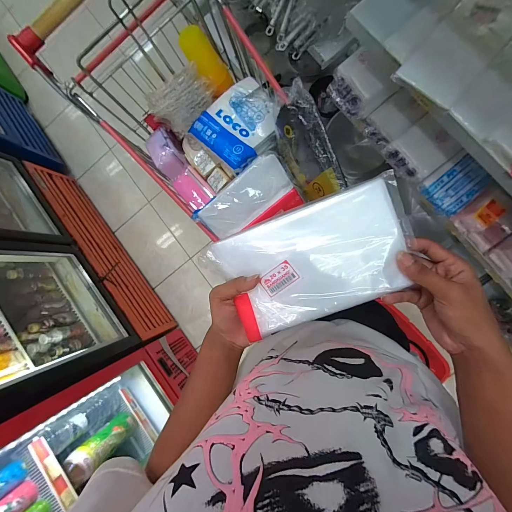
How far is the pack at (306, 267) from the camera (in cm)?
32.5
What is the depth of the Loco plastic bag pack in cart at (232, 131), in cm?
65.8
